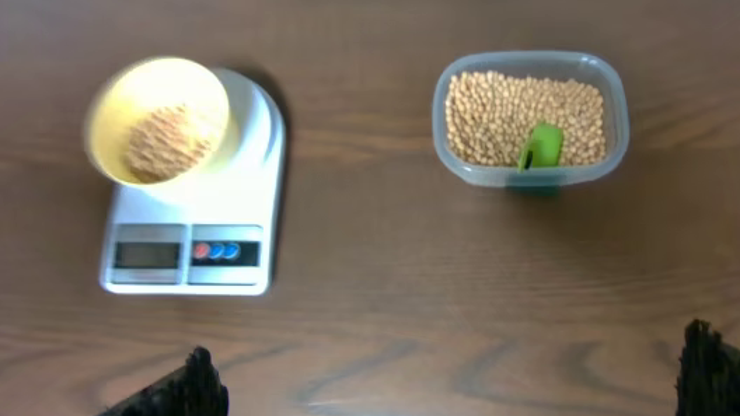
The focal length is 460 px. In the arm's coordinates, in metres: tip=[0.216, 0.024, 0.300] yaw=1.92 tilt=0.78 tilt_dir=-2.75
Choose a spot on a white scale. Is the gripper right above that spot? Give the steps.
White scale: at (188, 240)
Going straight down, the gripper lands at: (456, 389)
Error right in the image ≈ -0.243 m
Error up in the image ≈ 0.127 m
Image right, in the arm's axes = (cos(yaw), sin(yaw)) = (cos(1.92), sin(1.92)) = (-0.342, 0.940)
Image up, in the arm's axes = (-sin(yaw), cos(yaw)) = (-0.940, -0.342)
Move = error right × image right + error up × image up = -0.243 × (-0.342, 0.940) + 0.127 × (-0.940, -0.342) = (-0.036, -0.272) m
Target = tip + move = (0.216, 0.024) + (-0.036, -0.272) = (0.180, -0.248) m
Length of the move = √((-0.036)² + (-0.272)²) = 0.274 m
Lined up (within 0.02 m)? 0.274 ≥ 0.02, so no
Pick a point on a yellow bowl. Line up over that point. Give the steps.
Yellow bowl: at (160, 83)
Going straight down, the gripper lands at: (456, 389)
Error right in the image ≈ -0.265 m
Error up in the image ≈ 0.259 m
Image right, in the arm's axes = (cos(yaw), sin(yaw)) = (cos(1.92), sin(1.92)) = (-0.342, 0.940)
Image up, in the arm's axes = (-sin(yaw), cos(yaw)) = (-0.940, -0.342)
Move = error right × image right + error up × image up = -0.265 × (-0.342, 0.940) + 0.259 × (-0.940, -0.342) = (-0.153, -0.338) m
Target = tip + move = (0.216, 0.024) + (-0.153, -0.338) = (0.063, -0.314) m
Length of the move = √((-0.153)² + (-0.338)²) = 0.371 m
Already lined up (within 0.02 m)? 0.371 ≥ 0.02, so no
